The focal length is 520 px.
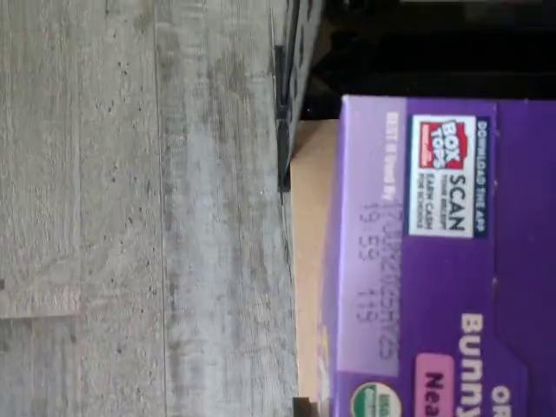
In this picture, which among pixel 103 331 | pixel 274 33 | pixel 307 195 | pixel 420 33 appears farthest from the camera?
pixel 274 33

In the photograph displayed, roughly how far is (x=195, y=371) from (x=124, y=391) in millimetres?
49

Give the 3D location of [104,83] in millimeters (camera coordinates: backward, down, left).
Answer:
(-383, -97, 131)

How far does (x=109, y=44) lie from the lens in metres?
0.386

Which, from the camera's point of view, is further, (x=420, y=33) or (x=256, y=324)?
(x=256, y=324)

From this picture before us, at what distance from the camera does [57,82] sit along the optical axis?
0.381 m

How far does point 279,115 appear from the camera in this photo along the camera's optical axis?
1.246ft

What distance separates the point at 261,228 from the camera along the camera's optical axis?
37.9 cm

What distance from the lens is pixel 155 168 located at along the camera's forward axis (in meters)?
0.379

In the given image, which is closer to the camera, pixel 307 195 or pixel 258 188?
pixel 307 195

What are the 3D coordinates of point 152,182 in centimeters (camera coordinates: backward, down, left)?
(-37.8, -2.6, 9.6)

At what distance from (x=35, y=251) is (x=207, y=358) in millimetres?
141

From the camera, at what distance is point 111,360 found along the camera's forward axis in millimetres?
363

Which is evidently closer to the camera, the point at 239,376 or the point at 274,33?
the point at 239,376

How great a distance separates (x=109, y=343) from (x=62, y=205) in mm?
103

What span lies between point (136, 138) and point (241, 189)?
84mm

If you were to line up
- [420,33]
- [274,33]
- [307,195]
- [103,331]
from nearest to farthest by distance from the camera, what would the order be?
[420,33] < [307,195] < [103,331] < [274,33]

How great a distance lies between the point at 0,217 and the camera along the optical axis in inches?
14.54

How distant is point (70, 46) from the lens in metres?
0.384

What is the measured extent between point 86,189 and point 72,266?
0.055 meters

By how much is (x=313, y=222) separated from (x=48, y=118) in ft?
0.698

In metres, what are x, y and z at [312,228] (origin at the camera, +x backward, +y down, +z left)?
(-0.307, 0.006, -0.016)

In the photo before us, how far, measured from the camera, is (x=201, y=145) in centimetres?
38.3
